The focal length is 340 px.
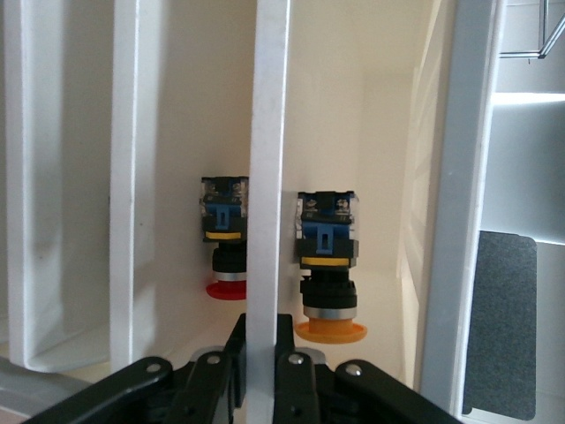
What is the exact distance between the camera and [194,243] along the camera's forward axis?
200mm

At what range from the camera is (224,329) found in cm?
24.9

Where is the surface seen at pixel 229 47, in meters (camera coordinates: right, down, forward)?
(-0.035, -0.105, 0.213)

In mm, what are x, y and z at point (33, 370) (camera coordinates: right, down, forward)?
(-130, 80, 175)

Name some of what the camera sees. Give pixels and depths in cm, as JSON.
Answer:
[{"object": "button", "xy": [329, 265], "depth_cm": 17.2}]

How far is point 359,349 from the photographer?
352 mm

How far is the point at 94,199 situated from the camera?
0.701 feet

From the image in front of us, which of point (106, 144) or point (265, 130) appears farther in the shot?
point (106, 144)

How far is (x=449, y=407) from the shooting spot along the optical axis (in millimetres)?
108

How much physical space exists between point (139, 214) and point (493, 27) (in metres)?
0.145

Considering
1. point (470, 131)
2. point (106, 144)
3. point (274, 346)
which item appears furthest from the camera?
point (106, 144)

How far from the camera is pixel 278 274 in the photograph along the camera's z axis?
0.418ft

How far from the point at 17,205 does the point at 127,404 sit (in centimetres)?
12.8

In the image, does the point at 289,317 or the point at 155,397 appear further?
the point at 289,317

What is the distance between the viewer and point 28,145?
16.8 cm

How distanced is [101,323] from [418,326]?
203 millimetres

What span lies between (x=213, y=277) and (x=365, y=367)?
13.8cm

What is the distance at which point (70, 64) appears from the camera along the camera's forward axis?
186mm
